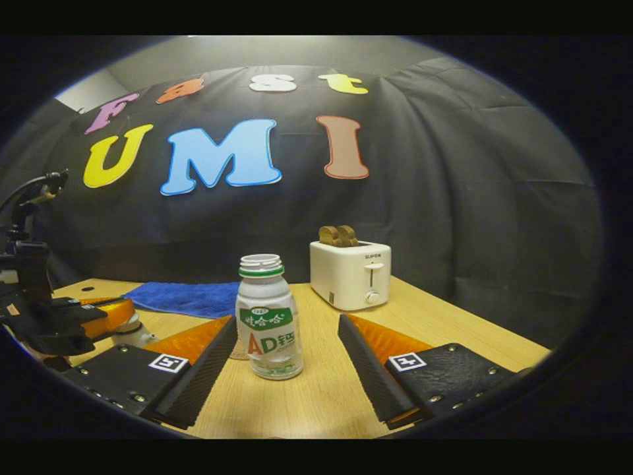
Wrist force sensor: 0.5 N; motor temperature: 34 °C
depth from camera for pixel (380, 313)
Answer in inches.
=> 14.2
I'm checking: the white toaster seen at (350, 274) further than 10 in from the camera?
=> Yep
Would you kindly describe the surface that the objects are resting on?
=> They are resting on a light-coloured wooden tabletop.
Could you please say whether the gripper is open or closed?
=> It is open.
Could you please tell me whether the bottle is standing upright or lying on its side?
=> The bottle is standing upright.
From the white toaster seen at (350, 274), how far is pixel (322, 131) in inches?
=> 18.5
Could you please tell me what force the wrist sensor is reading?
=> The wrist force sensor is reading 0.5 N.
